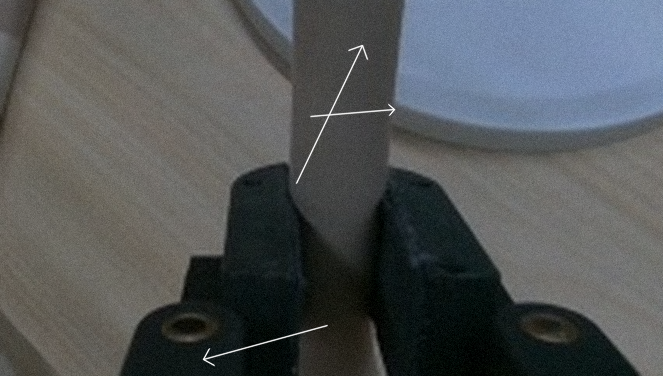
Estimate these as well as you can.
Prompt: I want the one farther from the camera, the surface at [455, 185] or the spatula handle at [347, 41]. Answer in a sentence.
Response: Given the surface at [455, 185] and the spatula handle at [347, 41], the farther one from the lens is the surface at [455, 185].

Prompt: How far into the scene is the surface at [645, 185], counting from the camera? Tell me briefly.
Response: The depth of the surface at [645, 185] is 8.6 inches.

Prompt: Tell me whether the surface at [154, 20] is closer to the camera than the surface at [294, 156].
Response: No

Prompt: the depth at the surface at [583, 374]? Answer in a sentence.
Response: The distance between the lens and the surface at [583, 374] is 2.6 inches.

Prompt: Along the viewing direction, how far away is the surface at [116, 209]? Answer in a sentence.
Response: The surface at [116, 209] has a depth from the camera of 8.0 inches.

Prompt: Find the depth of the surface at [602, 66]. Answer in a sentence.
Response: The distance between the lens and the surface at [602, 66] is 8.7 inches.

